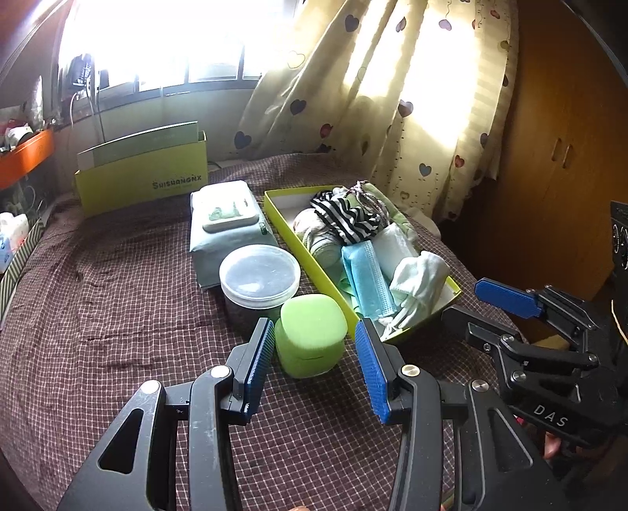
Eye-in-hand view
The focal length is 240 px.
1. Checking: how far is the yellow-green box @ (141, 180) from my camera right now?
33.7 cm
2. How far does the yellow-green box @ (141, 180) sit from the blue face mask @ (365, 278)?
40.8 cm
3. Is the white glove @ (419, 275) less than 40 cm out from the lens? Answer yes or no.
Yes
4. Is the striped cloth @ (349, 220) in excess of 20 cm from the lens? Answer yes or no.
Yes
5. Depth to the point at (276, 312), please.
19.5 cm
